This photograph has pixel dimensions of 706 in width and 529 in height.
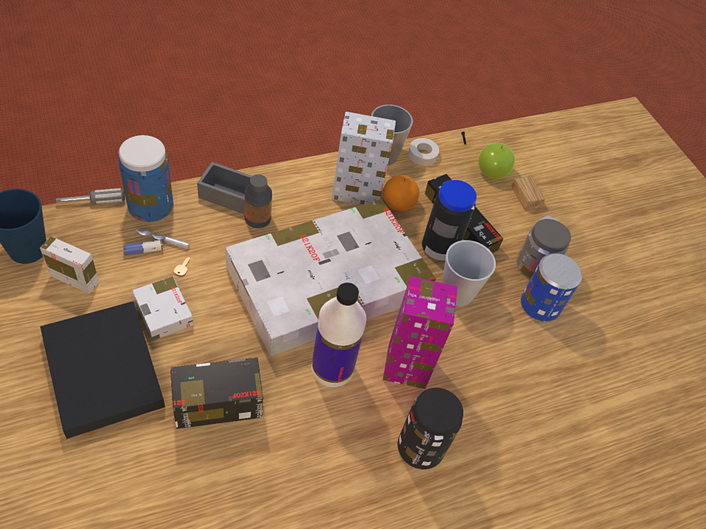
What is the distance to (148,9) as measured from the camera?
283.2cm

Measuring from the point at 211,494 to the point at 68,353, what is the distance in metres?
0.309

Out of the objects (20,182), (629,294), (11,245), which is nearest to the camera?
(11,245)

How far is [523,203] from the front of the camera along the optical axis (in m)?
1.420

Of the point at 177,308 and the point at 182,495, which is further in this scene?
the point at 177,308

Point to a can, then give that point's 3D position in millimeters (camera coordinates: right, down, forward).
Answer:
(551, 287), at (328, 38, 1188)

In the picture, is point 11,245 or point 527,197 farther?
point 527,197

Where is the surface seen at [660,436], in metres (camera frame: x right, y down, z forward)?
(0.497, 0.278, 1.159)

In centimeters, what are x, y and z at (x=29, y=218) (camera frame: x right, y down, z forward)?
(-54.8, -7.8, 121.4)

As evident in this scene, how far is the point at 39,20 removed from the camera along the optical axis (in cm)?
271.0

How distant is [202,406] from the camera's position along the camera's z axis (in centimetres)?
102.7

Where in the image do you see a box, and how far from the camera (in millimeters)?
(70,264), 1141 millimeters

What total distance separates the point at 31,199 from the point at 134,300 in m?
0.235

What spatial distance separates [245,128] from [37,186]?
0.701 metres

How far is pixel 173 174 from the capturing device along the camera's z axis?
2332 millimetres

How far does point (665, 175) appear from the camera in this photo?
1.534m

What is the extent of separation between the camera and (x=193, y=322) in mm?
1182

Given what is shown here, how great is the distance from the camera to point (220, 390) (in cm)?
103.9

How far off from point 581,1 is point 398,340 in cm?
272.1
